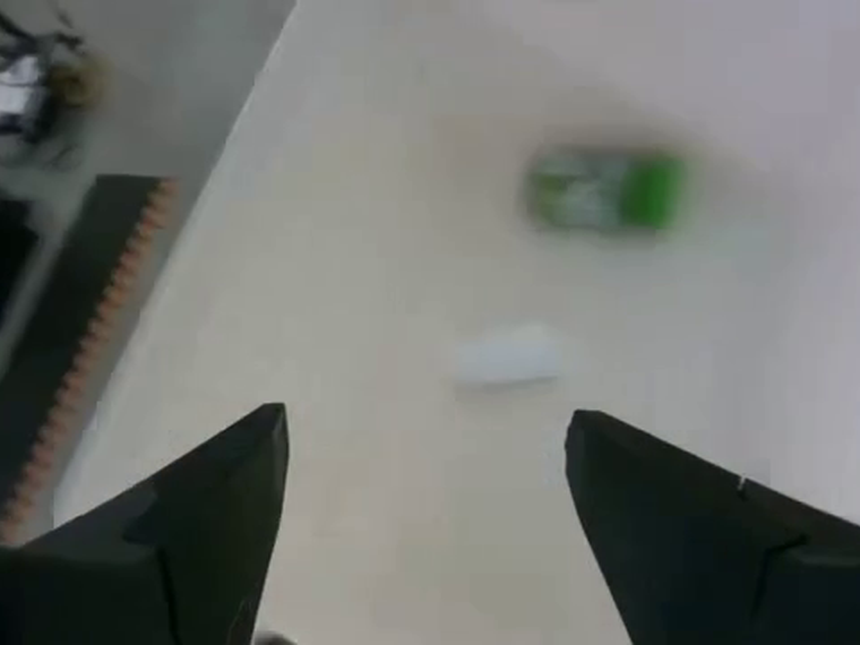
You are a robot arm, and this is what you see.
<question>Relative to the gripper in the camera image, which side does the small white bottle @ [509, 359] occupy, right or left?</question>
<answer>right</answer>
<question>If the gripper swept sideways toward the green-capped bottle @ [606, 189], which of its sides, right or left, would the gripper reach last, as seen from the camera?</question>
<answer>right</answer>
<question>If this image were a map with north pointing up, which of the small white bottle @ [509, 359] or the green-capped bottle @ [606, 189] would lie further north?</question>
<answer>the green-capped bottle</answer>
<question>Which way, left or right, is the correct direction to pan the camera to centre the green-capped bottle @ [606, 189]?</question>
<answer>right</answer>
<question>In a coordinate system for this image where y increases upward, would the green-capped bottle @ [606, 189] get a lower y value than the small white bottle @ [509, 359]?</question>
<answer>no</answer>
